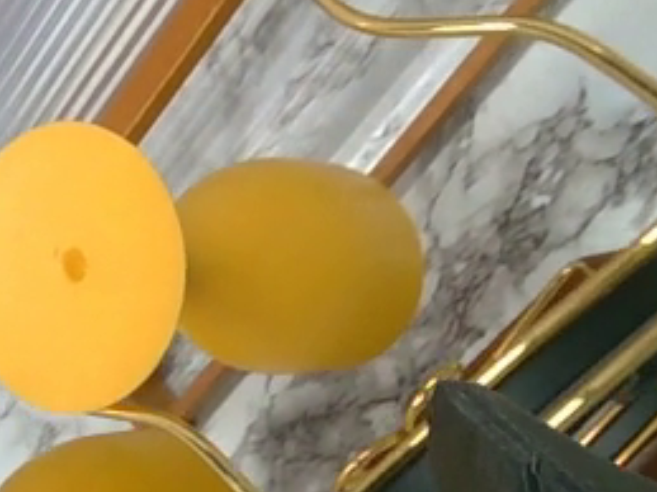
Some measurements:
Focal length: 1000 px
The depth of the point at column 435, row 100 minus the depth of the point at column 295, row 272 comes out to 6.1 inches.
The point at column 361, row 194 is at a depth of 14.0 inches.
The distance from the camera to the point at column 564, row 166 is 18.7 inches.
The 3D distance between the point at column 564, row 166 and the point at column 295, row 272 comes to 7.9 inches.
From the camera's viewpoint, the farther of the point at column 125, row 24 and the point at column 361, row 386 is the point at column 361, row 386.
A straight line from the point at column 125, row 24 to the point at column 361, row 386 would be 8.6 inches long.
The distance from the camera to the point at column 612, row 128 is 18.4 inches.
